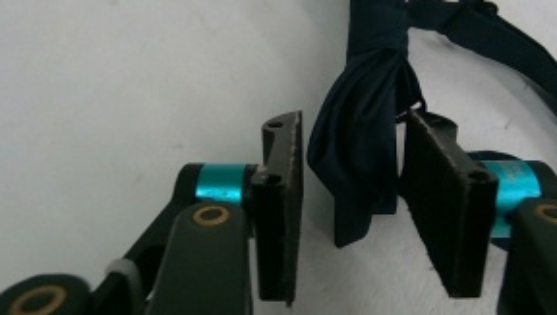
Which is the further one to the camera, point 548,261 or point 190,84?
point 190,84

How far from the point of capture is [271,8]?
151mm

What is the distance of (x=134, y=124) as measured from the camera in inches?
5.24

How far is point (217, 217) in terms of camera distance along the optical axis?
0.071 meters

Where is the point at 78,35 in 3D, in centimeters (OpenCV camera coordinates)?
(-6.7, -4.1, 14.4)

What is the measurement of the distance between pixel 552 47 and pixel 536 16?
15 mm

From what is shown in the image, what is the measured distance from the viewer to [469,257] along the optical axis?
73 millimetres

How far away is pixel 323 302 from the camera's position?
0.116 meters

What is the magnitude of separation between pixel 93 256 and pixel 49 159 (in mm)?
33

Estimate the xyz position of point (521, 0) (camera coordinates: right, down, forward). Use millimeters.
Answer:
(98, -63, 158)

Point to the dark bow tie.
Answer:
[364, 118]

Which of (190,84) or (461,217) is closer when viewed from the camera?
(461,217)

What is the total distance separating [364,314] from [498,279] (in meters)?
0.037

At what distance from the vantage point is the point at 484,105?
0.140m

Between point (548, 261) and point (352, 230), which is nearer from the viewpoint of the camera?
point (548, 261)

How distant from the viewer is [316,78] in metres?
0.141

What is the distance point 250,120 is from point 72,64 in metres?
0.061

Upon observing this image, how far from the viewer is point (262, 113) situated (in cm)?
13.6
